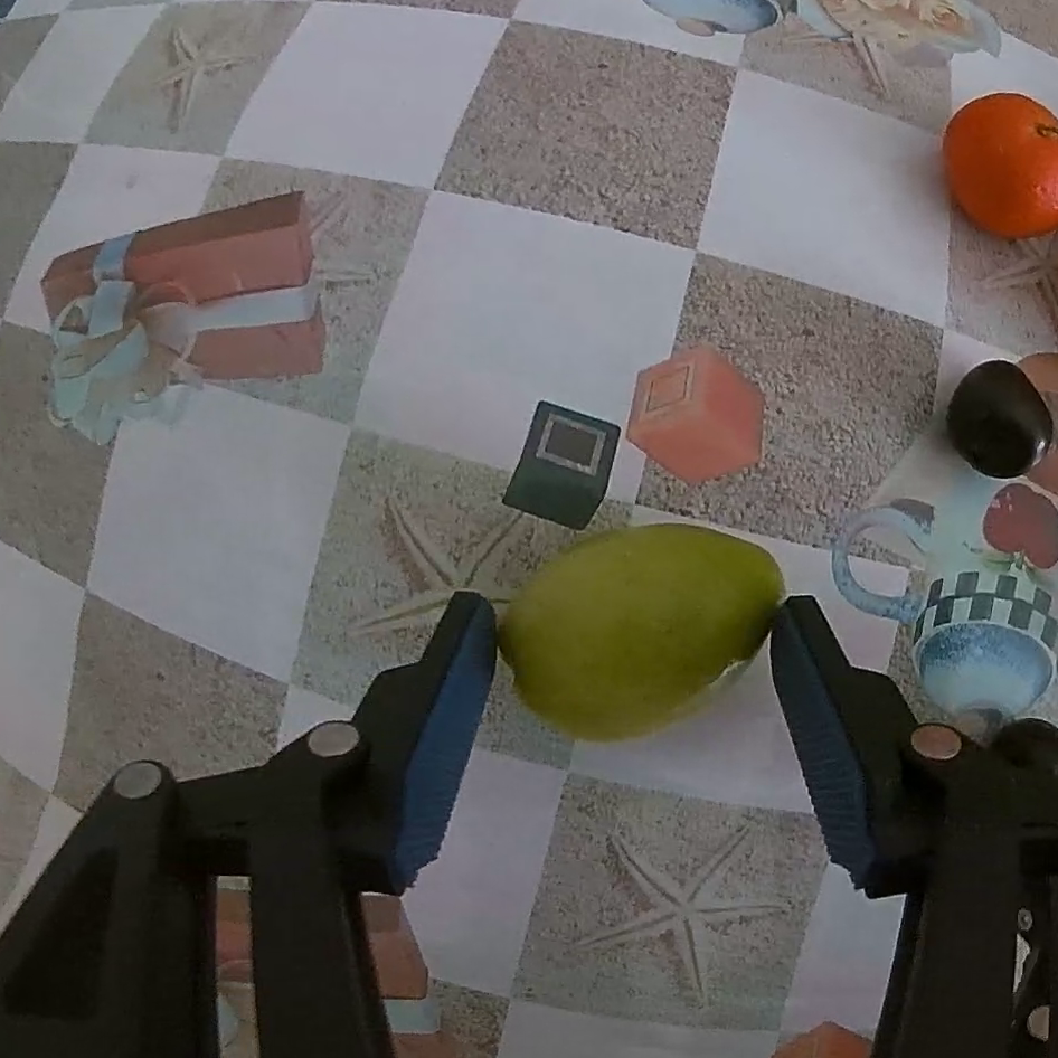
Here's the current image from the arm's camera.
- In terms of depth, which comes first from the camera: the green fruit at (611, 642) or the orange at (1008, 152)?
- the green fruit
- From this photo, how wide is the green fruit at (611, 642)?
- 4.9 centimetres
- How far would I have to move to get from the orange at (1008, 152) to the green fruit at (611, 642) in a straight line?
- 14.8 centimetres
